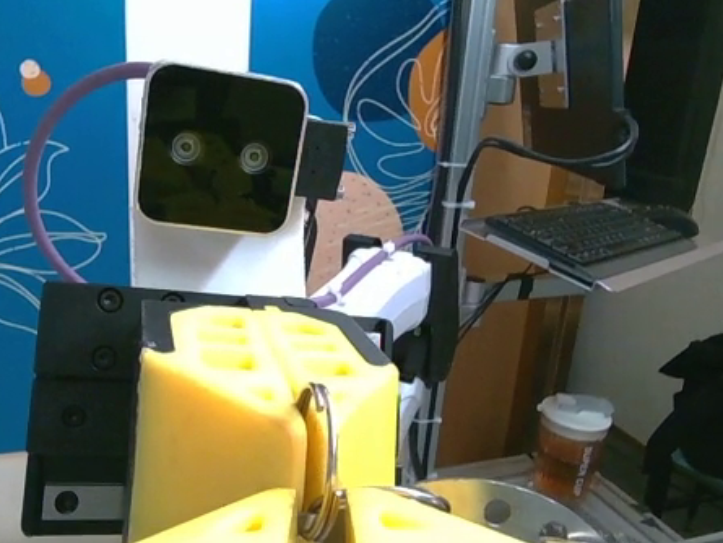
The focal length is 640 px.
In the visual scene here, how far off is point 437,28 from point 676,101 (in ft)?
6.59

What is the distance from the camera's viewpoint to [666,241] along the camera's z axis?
85.3cm

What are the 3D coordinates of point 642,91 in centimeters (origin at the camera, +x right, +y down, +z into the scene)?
(106.9, -68.5, 252.9)

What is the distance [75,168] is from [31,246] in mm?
92

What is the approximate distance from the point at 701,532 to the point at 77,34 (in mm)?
2188

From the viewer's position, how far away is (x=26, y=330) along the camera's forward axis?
0.64m

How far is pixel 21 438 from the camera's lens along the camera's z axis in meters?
0.67

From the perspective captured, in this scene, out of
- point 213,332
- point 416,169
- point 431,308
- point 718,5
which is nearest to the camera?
point 213,332

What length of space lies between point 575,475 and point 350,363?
871mm

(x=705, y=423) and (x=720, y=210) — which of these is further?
(x=720, y=210)

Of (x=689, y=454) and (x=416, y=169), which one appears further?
(x=689, y=454)

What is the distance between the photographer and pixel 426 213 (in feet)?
2.60

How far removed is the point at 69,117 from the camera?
23.85 inches

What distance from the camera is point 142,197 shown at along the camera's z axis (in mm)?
163

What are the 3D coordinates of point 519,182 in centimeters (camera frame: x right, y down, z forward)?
(24.7, -14.0, 103.6)

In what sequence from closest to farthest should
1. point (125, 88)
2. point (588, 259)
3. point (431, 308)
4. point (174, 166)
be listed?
point (174, 166) < point (431, 308) < point (125, 88) < point (588, 259)

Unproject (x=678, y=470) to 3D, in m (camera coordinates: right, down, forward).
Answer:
(0.864, 0.546, 1.802)

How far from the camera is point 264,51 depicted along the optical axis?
0.66 metres

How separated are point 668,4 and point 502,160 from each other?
71.93 inches

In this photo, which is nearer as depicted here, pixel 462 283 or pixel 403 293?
pixel 403 293

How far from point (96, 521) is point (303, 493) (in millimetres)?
94

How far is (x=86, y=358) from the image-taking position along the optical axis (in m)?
0.15

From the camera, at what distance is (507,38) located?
0.89 m
